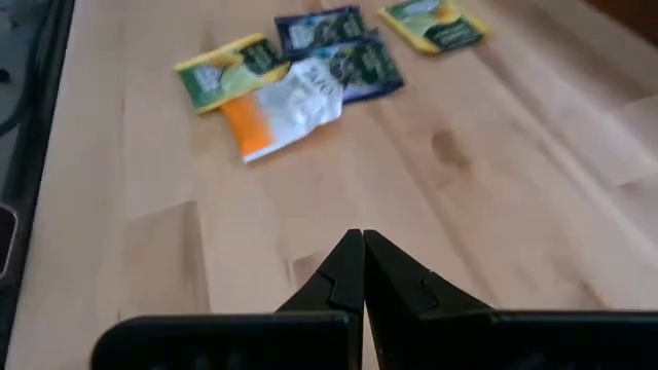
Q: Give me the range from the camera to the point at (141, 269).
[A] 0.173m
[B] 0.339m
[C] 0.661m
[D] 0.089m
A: [A]
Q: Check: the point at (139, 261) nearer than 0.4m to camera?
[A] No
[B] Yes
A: [B]
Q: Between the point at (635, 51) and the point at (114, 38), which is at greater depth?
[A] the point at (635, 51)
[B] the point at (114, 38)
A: [B]
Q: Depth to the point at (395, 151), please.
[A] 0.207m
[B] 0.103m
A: [A]
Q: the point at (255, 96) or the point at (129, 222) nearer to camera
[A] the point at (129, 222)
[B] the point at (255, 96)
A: [A]
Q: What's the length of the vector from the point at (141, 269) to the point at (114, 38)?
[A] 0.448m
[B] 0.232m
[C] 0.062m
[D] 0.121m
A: [B]
